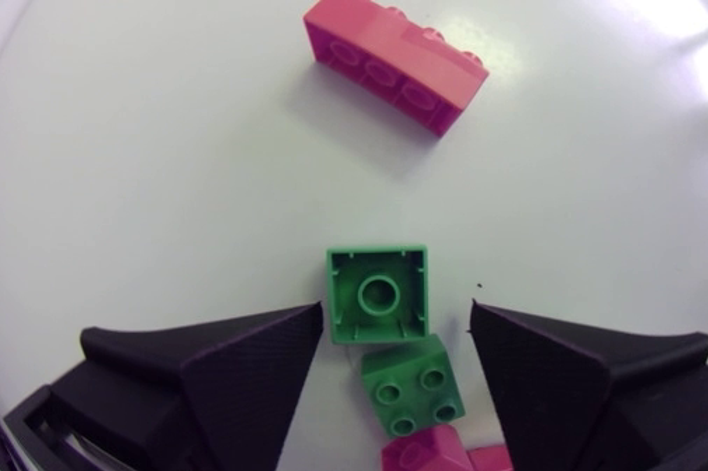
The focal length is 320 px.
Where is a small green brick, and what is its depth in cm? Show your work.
Position in the image: (375, 274)
Endpoints: (376, 247), (378, 342)
Apparent size = √((378 - 376)² + (342 - 247)²) = 95 px
Real size ≈ 3.1 cm
Depth = focal length · real size / apparent size = 320 · 3.1 / 95 = 10.4 cm
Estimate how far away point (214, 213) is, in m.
0.116
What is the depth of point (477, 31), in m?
0.123
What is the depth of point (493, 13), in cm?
12.4
